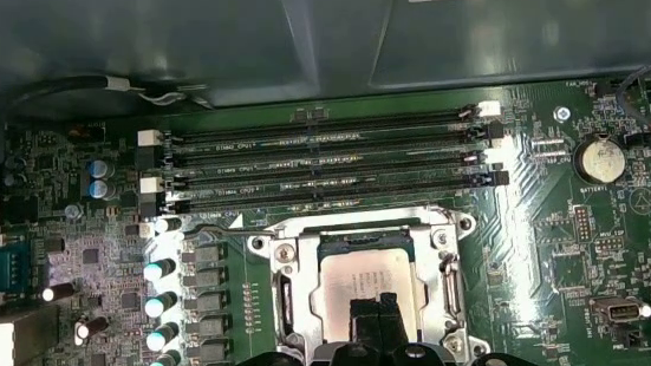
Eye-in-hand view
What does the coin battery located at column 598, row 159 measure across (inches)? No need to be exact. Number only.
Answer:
1
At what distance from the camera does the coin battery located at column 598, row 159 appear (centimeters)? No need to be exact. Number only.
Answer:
21
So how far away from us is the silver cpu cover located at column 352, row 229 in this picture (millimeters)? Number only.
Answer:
209
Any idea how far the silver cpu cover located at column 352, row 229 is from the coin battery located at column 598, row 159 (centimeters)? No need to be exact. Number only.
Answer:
12
